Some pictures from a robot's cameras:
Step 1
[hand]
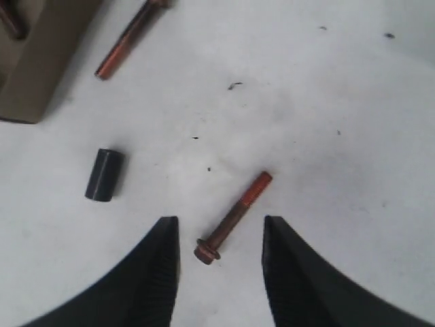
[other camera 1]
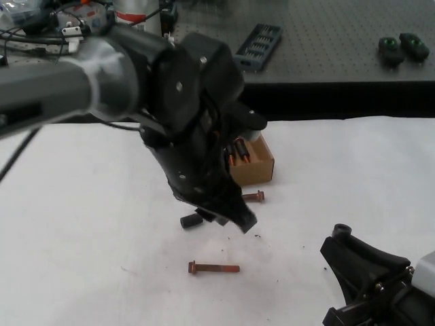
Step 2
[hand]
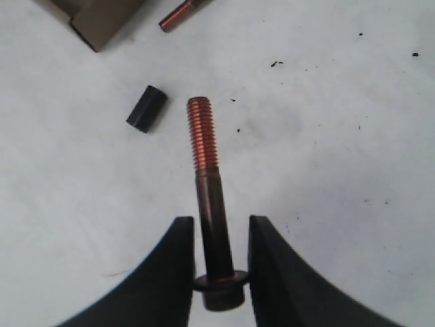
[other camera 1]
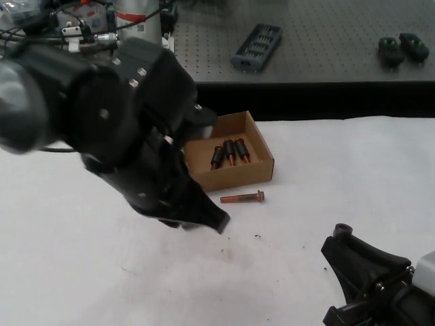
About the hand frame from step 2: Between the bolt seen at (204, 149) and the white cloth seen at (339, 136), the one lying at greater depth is the white cloth.
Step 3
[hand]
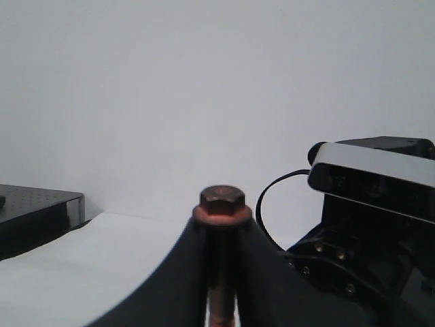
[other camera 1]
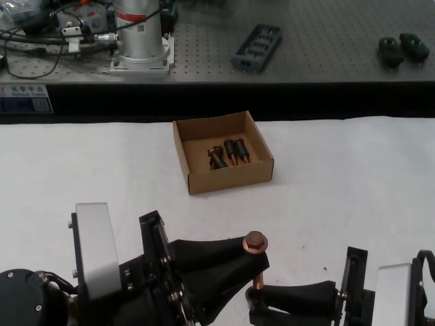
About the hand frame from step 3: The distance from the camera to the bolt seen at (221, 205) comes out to 106 mm.
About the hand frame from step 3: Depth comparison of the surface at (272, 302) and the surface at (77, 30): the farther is the surface at (77, 30).
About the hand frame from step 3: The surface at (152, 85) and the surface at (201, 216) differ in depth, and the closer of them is the surface at (201, 216).
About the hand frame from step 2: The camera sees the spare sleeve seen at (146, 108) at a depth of 243 mm.
